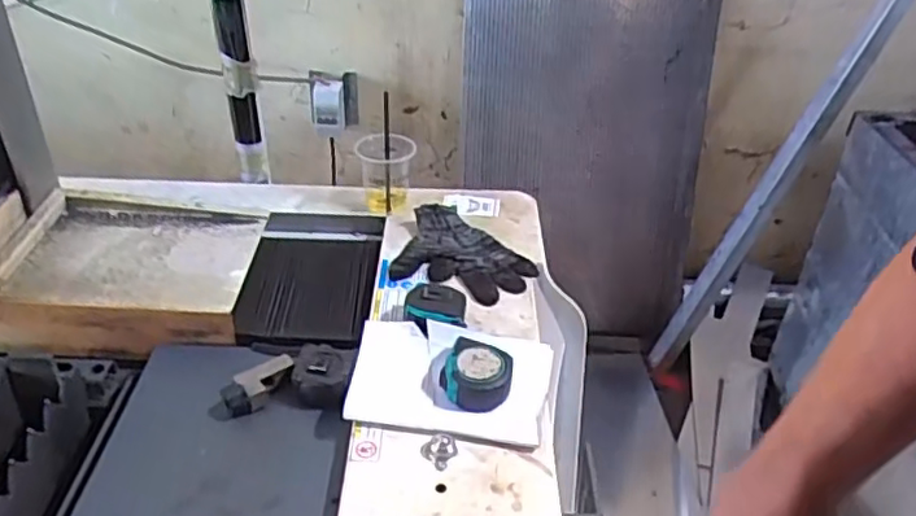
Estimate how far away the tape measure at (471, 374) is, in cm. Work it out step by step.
Edges: (476, 340), (476, 412)
Real span: about 7.9 cm
Span in the image = 412 - 340 = 72 px
Focal length: about 750 px
Distance = focal length * real span / span in the image = 750 * 7.9 / 72 = 82.3 cm
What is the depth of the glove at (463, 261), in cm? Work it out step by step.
Edges: (409, 240), (538, 275)
Real span: about 18.5 cm
Span in the image = sqrt((538 - 409)^2 + (275 - 240)^2) = 134 px
Distance = focal length * real span / span in the image = 750 * 18.5 / 134 = 103.5 cm
